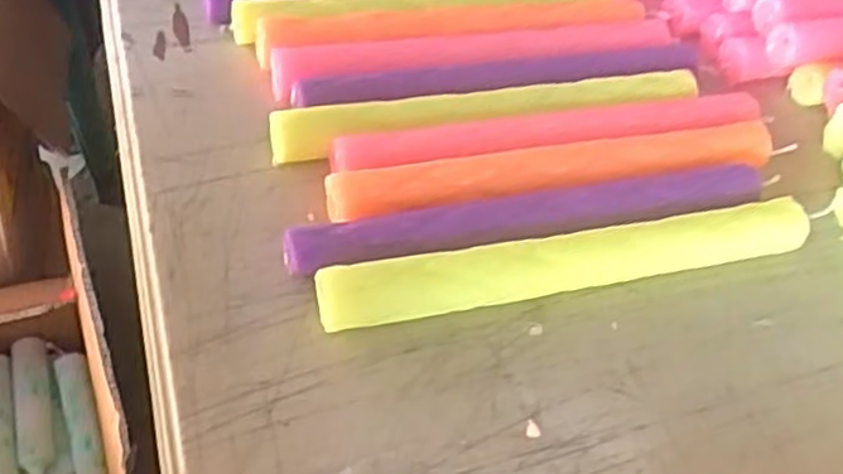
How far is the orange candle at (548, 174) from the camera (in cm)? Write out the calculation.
Edges: (326, 199), (772, 142)
Real size ≈ 18.4 cm
Size in the image = √((772 - 326)² + (199 - 142)²) = 450 px
Focal length ≈ 860 px
Distance from the camera = focal length × real size / size in the image = 860 × 18.4 / 450 = 35.2 cm
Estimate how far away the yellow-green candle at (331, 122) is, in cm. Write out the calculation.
Edges: (270, 138), (698, 84)
Real size ≈ 18.9 cm
Size in the image = √((698 - 270)² + (138 - 84)²) = 431 px
Distance from the camera = focal length × real size / size in the image = 860 × 18.9 / 431 = 37.7 cm
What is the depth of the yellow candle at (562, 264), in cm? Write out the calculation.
Edges: (317, 302), (810, 224)
Real size ≈ 18.7 cm
Size in the image = √((810 - 317)² + (302 - 224)²) = 499 px
Distance from the camera = focal length × real size / size in the image = 860 × 18.7 / 499 = 32.2 cm
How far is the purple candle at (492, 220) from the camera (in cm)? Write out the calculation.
Edges: (282, 254), (763, 185)
Real size ≈ 18.8 cm
Size in the image = √((763 - 282)² + (254 - 185)²) = 486 px
Distance from the camera = focal length × real size / size in the image = 860 × 18.8 / 486 = 33.3 cm
